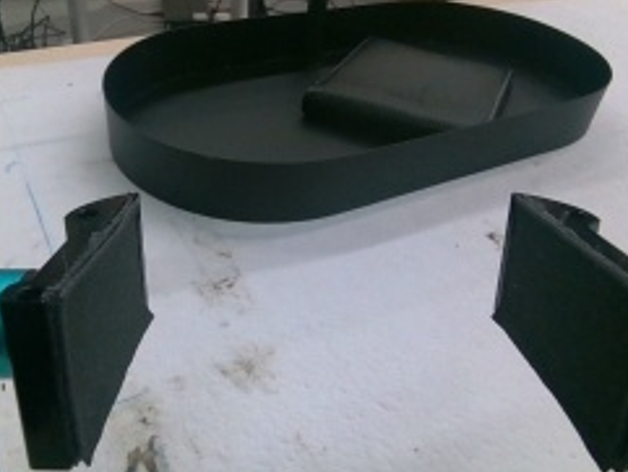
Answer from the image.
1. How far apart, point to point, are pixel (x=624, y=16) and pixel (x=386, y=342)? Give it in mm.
around 509 millimetres
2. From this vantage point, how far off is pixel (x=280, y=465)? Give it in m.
around 0.163 metres
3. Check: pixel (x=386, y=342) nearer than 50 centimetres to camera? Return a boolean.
true
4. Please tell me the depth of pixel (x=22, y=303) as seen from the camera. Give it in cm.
around 7.2 centimetres
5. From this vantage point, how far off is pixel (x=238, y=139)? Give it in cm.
around 29.6 centimetres
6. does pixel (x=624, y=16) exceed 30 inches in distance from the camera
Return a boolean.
false
